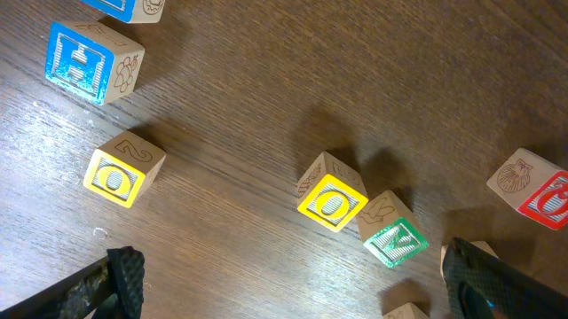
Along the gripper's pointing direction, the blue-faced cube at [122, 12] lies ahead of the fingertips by 7 centimetres.
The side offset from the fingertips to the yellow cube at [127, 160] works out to 9 centimetres to the left.
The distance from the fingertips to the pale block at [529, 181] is 15 centimetres.
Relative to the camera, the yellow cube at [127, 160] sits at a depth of 16 centimetres.
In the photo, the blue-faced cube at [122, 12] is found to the left of the gripper.
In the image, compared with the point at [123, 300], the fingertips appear higher.
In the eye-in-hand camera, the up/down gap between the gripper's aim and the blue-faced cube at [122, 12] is 8 centimetres up.
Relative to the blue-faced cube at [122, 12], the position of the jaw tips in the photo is lower.
